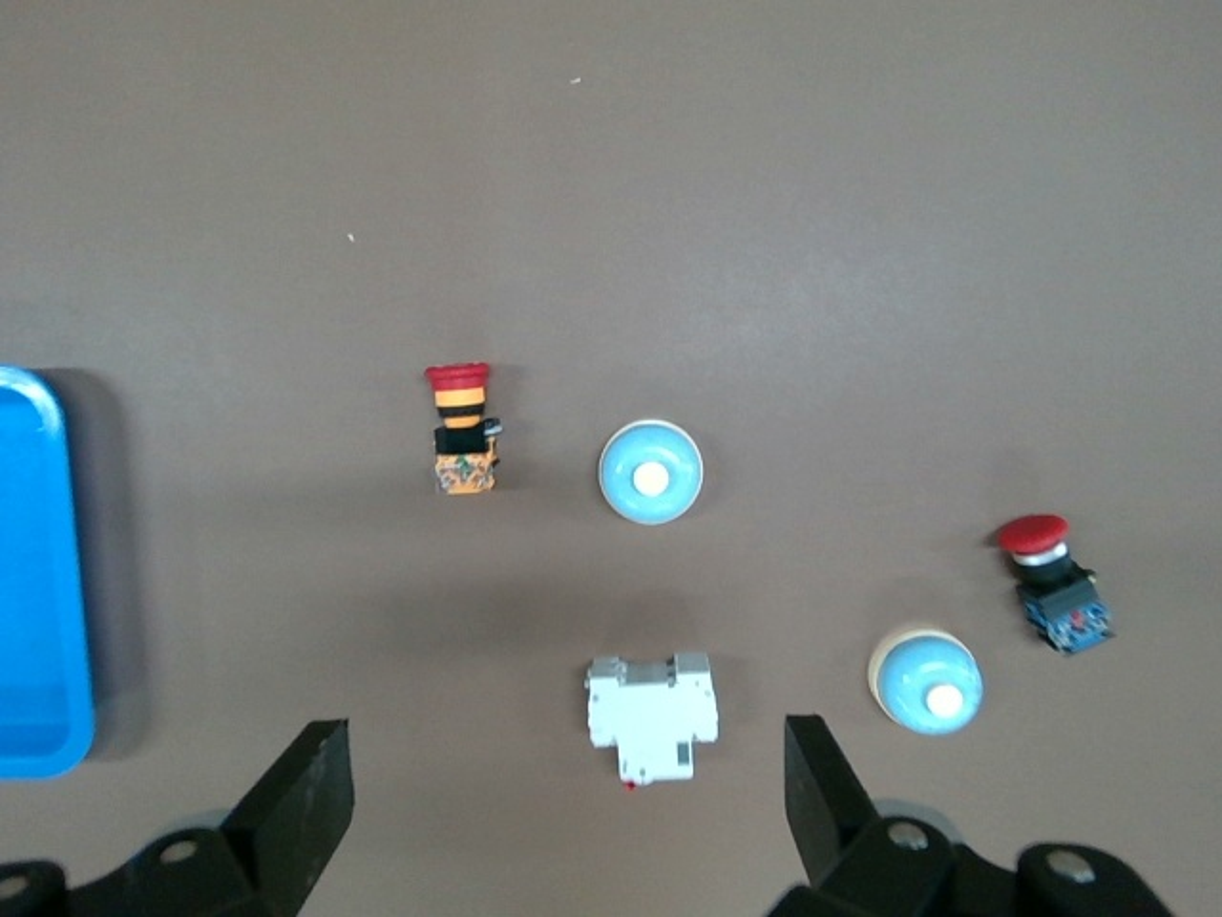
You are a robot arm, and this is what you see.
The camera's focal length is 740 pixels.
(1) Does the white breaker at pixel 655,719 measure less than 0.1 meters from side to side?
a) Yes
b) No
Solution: a
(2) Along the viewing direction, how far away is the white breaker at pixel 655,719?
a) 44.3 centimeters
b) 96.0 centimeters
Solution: a
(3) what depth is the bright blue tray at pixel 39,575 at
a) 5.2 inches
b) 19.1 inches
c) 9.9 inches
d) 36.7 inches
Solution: b
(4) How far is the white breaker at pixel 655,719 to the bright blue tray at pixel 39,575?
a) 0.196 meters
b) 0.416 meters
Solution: b
